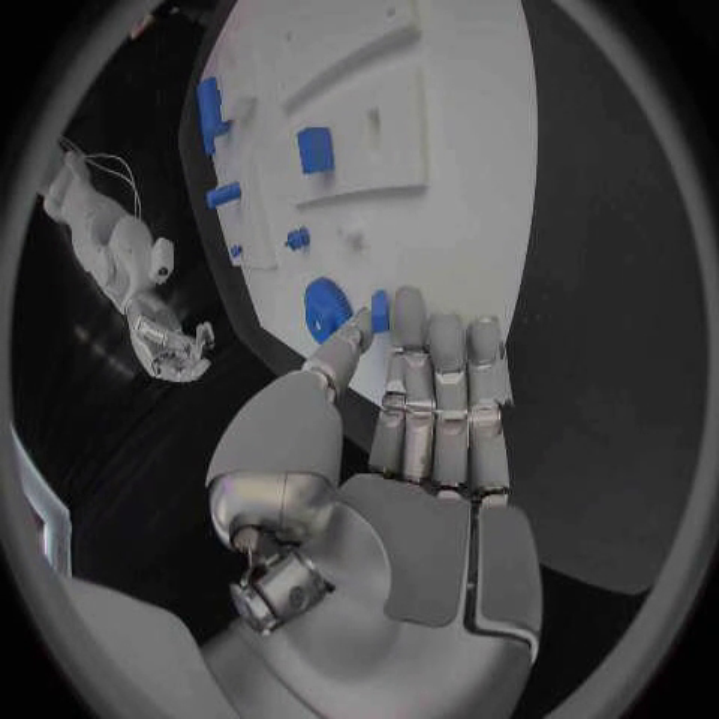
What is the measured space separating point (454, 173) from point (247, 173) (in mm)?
198

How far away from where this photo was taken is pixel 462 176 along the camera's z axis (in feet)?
0.239

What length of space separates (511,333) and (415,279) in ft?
0.205

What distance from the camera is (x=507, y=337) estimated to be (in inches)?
3.94

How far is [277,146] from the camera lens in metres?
0.125

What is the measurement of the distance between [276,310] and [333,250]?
16.1 centimetres

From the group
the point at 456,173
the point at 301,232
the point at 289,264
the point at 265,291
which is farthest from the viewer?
the point at 265,291

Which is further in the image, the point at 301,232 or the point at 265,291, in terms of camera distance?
the point at 265,291

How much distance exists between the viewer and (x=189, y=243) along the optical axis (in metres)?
0.697

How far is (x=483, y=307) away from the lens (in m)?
0.097

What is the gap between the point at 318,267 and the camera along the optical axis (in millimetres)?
170

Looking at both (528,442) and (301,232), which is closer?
(528,442)

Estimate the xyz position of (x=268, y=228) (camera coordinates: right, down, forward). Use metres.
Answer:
(-0.101, -0.114, 0.187)

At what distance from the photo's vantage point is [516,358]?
100mm

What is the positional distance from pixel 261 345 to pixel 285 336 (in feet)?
0.584

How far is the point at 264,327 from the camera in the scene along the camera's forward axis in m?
0.340

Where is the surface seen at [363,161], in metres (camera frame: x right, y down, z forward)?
(0.000, -0.088, 0.091)

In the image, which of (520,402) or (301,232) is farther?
(301,232)

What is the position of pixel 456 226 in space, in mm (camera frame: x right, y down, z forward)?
(47, -54, 87)

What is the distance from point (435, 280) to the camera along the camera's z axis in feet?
0.358

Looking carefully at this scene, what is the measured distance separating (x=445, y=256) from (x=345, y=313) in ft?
0.282

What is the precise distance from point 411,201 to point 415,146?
0.99 inches

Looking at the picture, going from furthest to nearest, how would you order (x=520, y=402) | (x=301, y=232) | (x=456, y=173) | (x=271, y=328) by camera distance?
(x=271, y=328) → (x=301, y=232) → (x=520, y=402) → (x=456, y=173)
